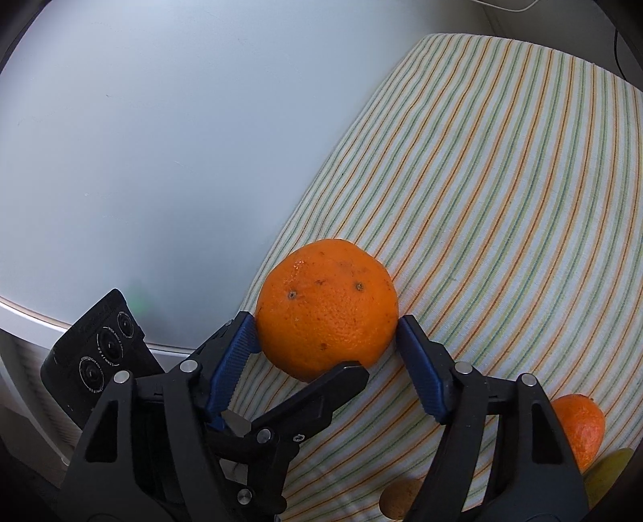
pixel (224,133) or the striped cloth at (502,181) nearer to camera The striped cloth at (502,181) is closer to the camera.
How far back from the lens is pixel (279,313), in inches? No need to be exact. Pixel (279,313) sits about 4 inches away.
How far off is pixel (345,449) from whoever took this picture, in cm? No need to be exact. About 10 centimeters from the camera.
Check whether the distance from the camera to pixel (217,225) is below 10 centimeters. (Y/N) N
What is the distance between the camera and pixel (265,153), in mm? It's roughly 169 millimeters from the lens.
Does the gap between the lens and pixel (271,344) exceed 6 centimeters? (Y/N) Y
